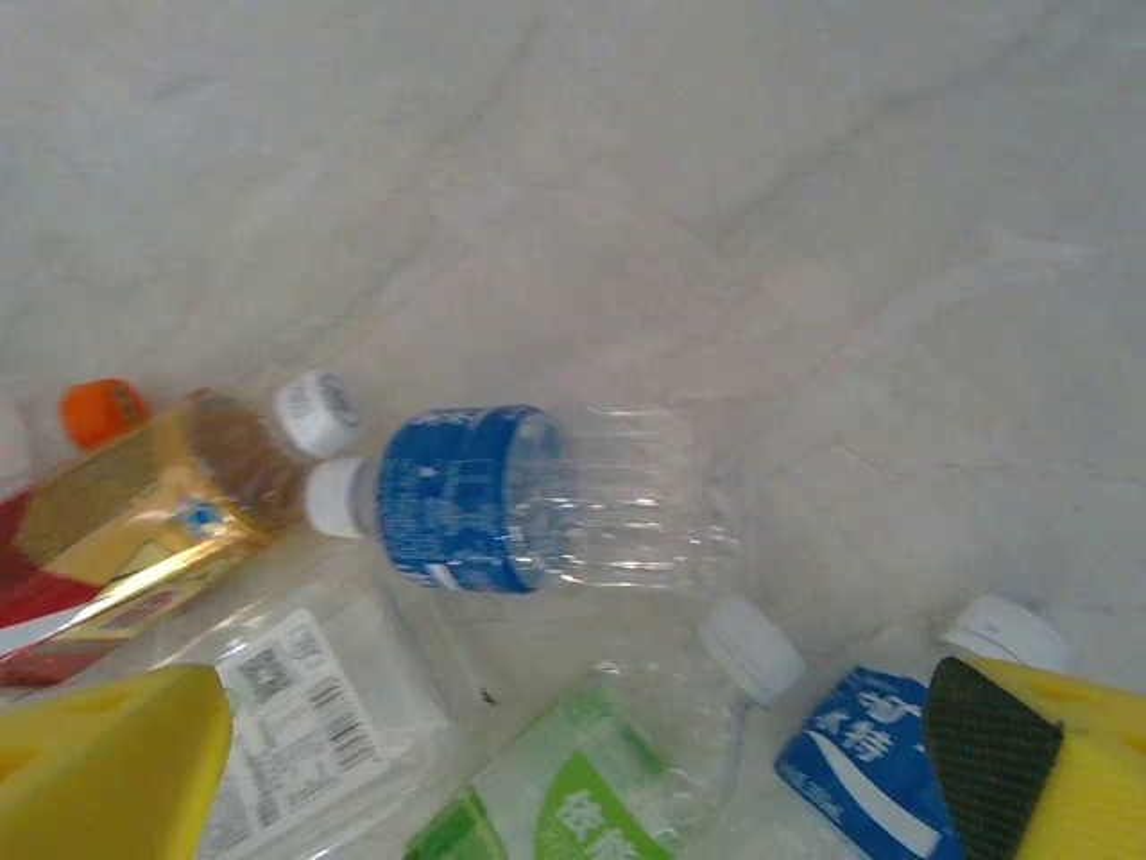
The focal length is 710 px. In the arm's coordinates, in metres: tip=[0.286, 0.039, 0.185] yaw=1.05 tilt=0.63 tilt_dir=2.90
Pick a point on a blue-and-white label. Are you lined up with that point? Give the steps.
Blue-and-white label: pixel (869, 762)
Spot straight below the gripper: (666, 595)
Gap right in the picture: about 0.058 m
Gap up in the picture: about -0.041 m
Picture right, in the arm's axes = (cos(yaw), sin(yaw)) = (cos(1.05), sin(1.05)) = (0.498, 0.867)
Picture up, in the arm's axes = (-sin(yaw), cos(yaw)) = (-0.867, 0.498)
Move = gap right * picture right + gap up * picture up = 0.058 * (0.498, 0.867) + (-0.041) * (-0.867, 0.498) = (0.064, 0.030) m
Goal = tip + move = (0.286, 0.039) + (0.064, 0.030) = (0.350, 0.069) m
Distance to move = sqrt(0.064^2 + 0.030^2) = 0.071 m
Lined up (within 0.02 m)? 0.071 >= 0.02, so no
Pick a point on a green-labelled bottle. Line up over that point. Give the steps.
Green-labelled bottle: pixel (573, 817)
Spot straight below the gripper: (666, 595)
Gap right in the picture: about -0.025 m
Gap up in the picture: about -0.061 m
Picture right, in the arm's axes = (cos(yaw), sin(yaw)) = (cos(1.05), sin(1.05)) = (0.498, 0.867)
Picture up, in the arm's axes = (-sin(yaw), cos(yaw)) = (-0.867, 0.498)
Move = gap right * picture right + gap up * picture up = -0.025 * (0.498, 0.867) + (-0.061) * (-0.867, 0.498) = (0.040, -0.052) m
Goal = tip + move = (0.286, 0.039) + (0.040, -0.052) = (0.326, -0.013) m
Distance to move = sqrt(0.040^2 + (-0.052)^2) = 0.066 m
Lined up before moving (within 0.02 m)? 0.066 >= 0.02, so no
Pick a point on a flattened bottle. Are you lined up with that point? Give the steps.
Flattened bottle: pixel (636, 502)
Spot straight below the gripper: (666, 595)
Gap right in the picture: about -0.009 m
Gap up in the picture: about 0.033 m
Picture right, in the arm's axes = (cos(yaw), sin(yaw)) = (cos(1.05), sin(1.05)) = (0.498, 0.867)
Picture up, in the arm's axes = (-sin(yaw), cos(yaw)) = (-0.867, 0.498)
Move = gap right * picture right + gap up * picture up = -0.009 * (0.498, 0.867) + 0.033 * (-0.867, 0.498) = (-0.033, 0.009) m
Goal = tip + move = (0.286, 0.039) + (-0.033, 0.009) = (0.253, 0.048) m
Distance to move = sqrt((-0.033)^2 + 0.009^2) = 0.034 m
Lined up (within 0.02 m)? 0.034 >= 0.02, so no
